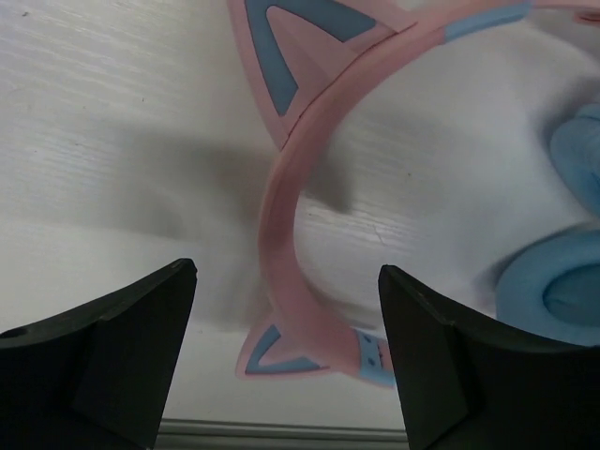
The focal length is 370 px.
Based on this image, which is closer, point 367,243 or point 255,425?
point 367,243

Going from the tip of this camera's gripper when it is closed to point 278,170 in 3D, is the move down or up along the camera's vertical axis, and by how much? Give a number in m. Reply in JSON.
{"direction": "up", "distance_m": 0.037}

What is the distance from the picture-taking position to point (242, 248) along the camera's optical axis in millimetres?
170

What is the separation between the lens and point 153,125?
0.136m

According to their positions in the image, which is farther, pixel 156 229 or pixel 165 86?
pixel 156 229

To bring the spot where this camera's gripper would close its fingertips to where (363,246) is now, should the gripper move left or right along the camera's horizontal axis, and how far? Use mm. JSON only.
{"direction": "right", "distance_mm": 37}

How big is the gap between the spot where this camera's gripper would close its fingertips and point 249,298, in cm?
4.6

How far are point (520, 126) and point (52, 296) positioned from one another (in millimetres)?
224

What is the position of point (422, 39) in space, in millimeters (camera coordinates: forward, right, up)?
(107, 36, 55)

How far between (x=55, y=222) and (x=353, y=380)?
188 millimetres

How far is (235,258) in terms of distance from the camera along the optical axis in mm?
172

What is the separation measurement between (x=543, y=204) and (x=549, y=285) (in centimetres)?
4.0

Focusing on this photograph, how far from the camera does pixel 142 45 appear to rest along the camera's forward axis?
12.2 cm

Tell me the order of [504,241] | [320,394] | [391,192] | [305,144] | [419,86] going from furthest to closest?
[320,394], [504,241], [391,192], [419,86], [305,144]

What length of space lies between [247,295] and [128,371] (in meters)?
0.095

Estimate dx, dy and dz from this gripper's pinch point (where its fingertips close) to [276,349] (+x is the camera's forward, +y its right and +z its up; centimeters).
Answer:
(2.3, -0.5, -4.0)

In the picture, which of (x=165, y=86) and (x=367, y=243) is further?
(x=367, y=243)

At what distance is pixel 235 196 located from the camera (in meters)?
0.156

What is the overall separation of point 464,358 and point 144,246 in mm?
137

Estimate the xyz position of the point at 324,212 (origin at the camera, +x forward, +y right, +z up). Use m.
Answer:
(0.167, 0.011, 0.007)

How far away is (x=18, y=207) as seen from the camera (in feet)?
0.473

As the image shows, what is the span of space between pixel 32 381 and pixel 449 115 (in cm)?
15.8

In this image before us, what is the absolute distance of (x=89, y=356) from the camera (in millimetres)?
75

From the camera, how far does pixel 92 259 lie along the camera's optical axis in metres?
0.161

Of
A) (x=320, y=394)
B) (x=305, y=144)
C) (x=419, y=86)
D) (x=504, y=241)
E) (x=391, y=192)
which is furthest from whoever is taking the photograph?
(x=320, y=394)

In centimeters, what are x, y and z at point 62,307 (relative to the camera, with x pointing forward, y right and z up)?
(17.2, -11.2, -3.8)

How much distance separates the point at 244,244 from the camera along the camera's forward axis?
0.555 feet
